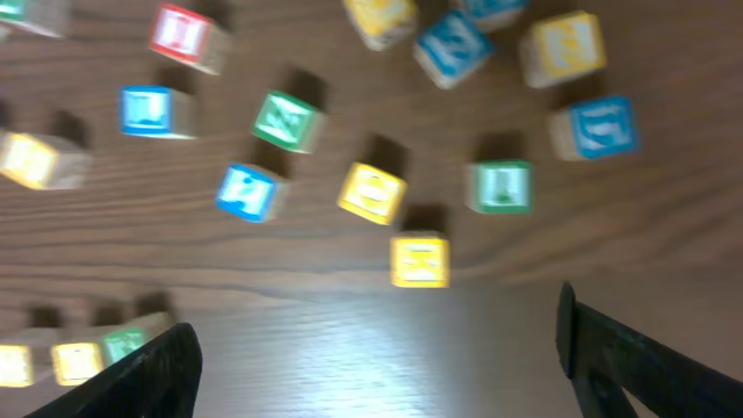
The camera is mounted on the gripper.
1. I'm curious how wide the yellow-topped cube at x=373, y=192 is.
35 mm
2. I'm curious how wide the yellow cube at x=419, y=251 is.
35 mm
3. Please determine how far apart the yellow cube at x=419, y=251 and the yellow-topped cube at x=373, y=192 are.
46 mm
